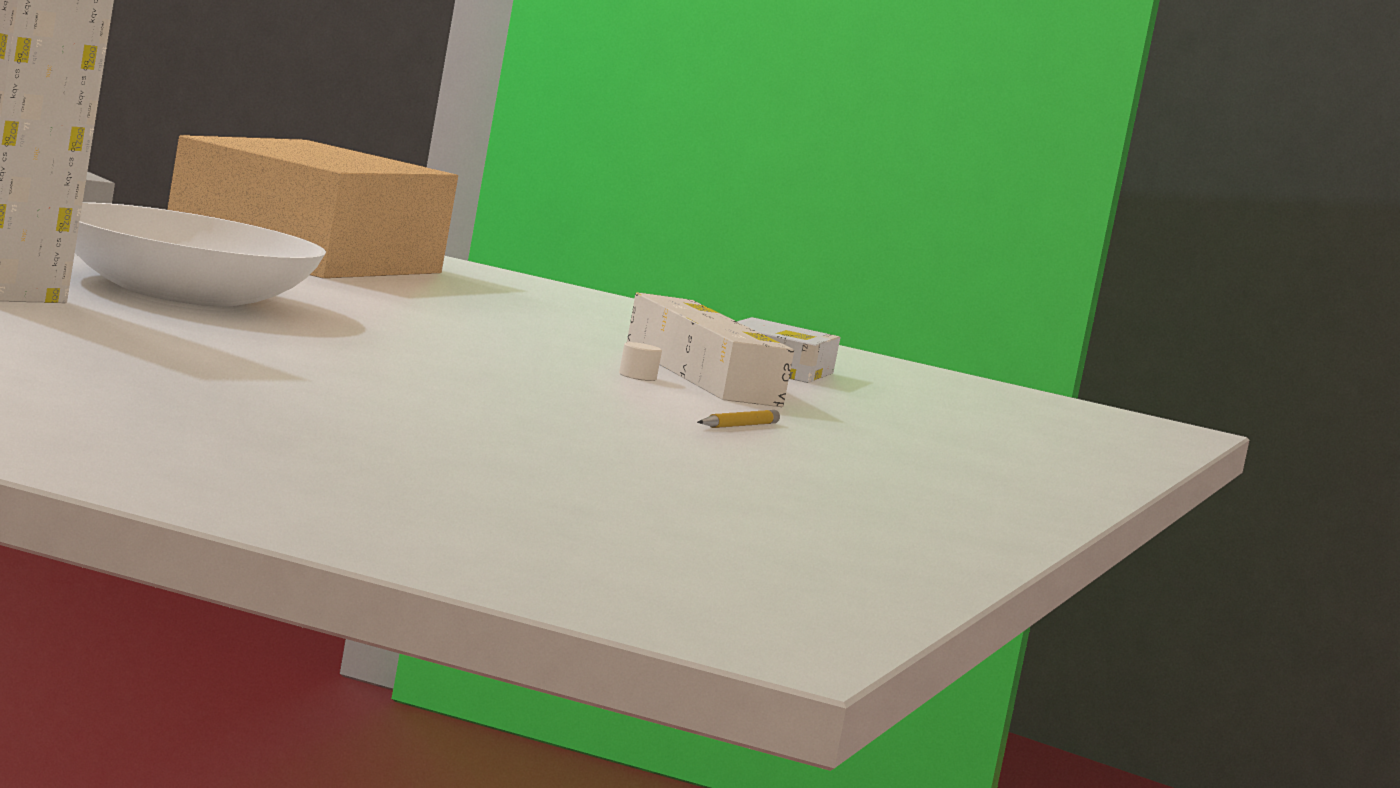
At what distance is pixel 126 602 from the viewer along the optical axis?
13.913ft

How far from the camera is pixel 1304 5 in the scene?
4.165 metres

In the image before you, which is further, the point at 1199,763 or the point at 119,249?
the point at 1199,763

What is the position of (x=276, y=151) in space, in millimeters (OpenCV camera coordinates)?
(-328, -188, 2289)

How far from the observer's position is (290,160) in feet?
7.343

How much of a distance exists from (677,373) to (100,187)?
1.480 feet

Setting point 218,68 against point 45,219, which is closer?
point 45,219

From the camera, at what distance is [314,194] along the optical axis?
2.227m

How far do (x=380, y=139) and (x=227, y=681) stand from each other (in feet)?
4.720

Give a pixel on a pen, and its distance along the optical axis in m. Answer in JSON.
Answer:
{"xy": [741, 418], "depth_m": 1.891}

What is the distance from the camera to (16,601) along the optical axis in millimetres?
4134

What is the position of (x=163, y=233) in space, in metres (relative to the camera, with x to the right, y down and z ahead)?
(-0.379, -0.113, 2.088)

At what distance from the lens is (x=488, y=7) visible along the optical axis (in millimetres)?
3907

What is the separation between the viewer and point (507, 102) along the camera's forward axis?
385.6 cm

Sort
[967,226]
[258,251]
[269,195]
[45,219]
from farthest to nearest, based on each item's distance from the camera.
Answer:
[967,226] → [269,195] → [258,251] → [45,219]

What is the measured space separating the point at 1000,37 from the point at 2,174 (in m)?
2.010

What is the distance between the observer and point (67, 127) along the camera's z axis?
185.2cm

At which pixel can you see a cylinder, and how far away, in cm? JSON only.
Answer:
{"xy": [640, 361], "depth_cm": 201.3}

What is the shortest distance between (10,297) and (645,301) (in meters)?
0.490
